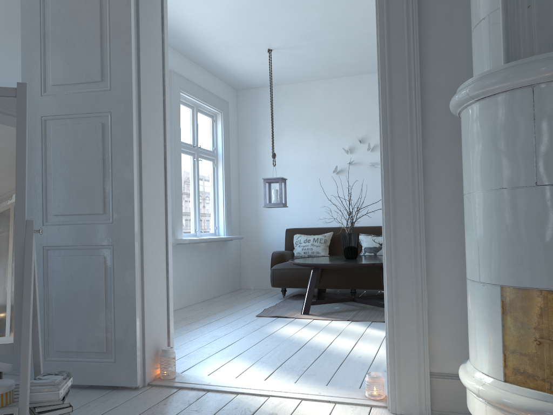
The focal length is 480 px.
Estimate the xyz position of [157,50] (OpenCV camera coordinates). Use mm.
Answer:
(-698, -971, 2807)

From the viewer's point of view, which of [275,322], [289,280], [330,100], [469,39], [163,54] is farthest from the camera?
[330,100]

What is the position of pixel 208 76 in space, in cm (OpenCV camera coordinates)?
(-85, -174, 597)

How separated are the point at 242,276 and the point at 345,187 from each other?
1912mm

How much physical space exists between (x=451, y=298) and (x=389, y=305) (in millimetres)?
272

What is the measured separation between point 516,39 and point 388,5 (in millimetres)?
708

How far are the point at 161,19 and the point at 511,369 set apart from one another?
259 centimetres

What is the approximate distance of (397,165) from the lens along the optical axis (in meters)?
2.14

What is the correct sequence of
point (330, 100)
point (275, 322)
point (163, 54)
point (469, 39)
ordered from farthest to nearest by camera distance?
point (330, 100) > point (275, 322) > point (163, 54) > point (469, 39)

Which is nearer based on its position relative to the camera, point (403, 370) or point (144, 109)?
point (403, 370)

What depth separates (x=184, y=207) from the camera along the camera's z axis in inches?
215

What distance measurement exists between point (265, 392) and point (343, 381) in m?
0.45

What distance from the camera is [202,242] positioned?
553cm

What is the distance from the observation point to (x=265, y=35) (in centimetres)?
490

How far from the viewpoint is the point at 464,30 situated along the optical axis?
211cm

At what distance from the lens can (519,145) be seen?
1.51 m

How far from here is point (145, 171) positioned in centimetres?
265

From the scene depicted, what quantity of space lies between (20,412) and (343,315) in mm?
3135

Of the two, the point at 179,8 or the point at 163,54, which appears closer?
the point at 163,54

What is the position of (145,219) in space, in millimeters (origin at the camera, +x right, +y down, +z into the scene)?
(-723, 18, 2634)

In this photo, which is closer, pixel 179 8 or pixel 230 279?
pixel 179 8

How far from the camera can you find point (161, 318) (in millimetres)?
2760

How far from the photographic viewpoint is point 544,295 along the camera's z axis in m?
1.46
